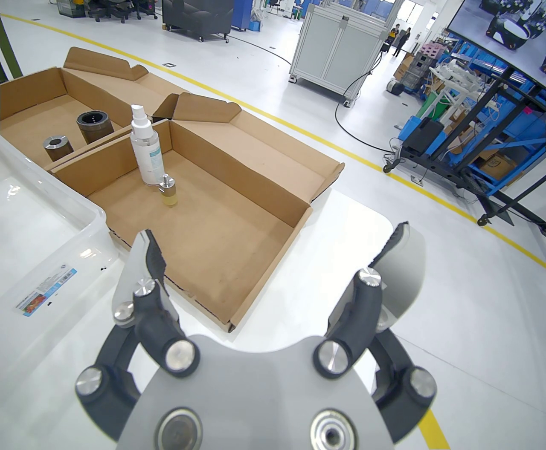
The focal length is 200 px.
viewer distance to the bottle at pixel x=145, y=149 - 31 cm.
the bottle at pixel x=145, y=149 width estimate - 4 cm.
